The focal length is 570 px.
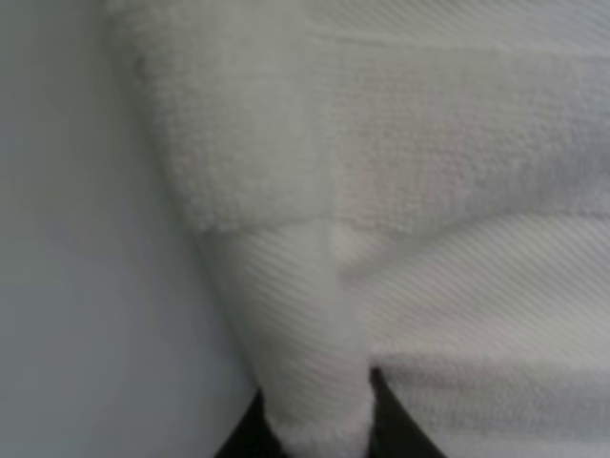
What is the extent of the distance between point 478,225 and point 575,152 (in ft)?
0.062

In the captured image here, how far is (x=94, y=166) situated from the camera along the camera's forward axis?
0.344ft

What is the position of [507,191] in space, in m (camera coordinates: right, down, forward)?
(0.034, -0.007, 0.097)

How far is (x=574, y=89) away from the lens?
0.303 ft

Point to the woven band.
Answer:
(477, 277)

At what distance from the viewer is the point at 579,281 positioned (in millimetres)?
102

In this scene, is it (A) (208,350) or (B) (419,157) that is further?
(A) (208,350)

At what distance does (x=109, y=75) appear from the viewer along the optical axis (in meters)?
0.099

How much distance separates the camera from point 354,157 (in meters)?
0.096

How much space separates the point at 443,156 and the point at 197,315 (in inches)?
2.23

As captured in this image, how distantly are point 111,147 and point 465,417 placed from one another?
3.20 inches

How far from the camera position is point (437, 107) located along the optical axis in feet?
0.308

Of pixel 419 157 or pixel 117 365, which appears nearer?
pixel 419 157

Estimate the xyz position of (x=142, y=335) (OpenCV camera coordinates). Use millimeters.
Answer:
(-33, 21, 117)

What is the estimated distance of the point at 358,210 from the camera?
0.098 metres

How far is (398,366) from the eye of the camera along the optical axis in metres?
0.104
